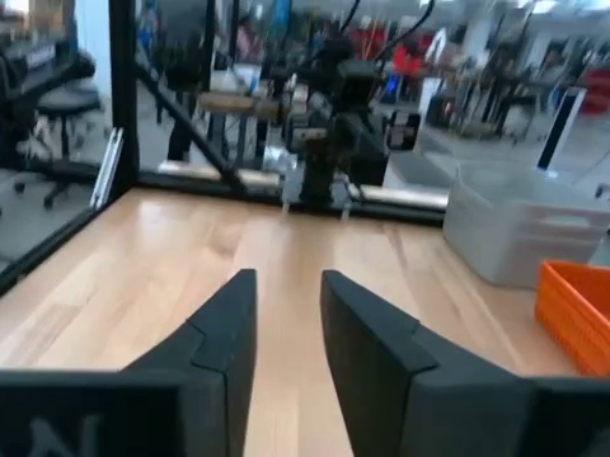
the orange basket at <609, 337> L/R of the gripper: right
jaw tips to the orange basket at <609, 337> forward along the gripper's axis (inches): 9.1
